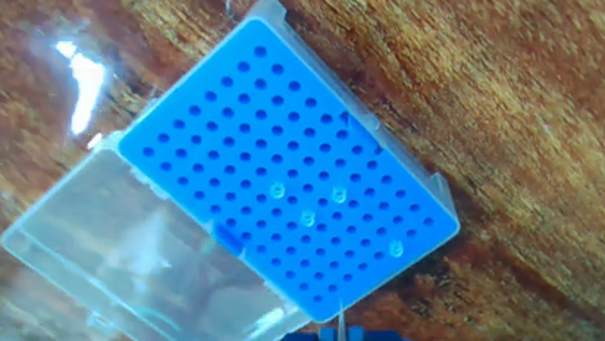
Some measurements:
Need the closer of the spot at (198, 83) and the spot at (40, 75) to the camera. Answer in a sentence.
Pretty sure it's the spot at (198, 83).
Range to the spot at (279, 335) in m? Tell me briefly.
Somewhere near 0.337 m.
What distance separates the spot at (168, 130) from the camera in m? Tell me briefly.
Estimated at 0.261 m.
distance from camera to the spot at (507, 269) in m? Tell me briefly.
Estimated at 0.320 m.
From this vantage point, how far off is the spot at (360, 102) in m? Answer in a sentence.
Its depth is about 0.278 m.
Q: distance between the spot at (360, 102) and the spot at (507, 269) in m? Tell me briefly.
Best guess: 0.117 m.
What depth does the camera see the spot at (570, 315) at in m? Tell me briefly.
Depth: 0.331 m.
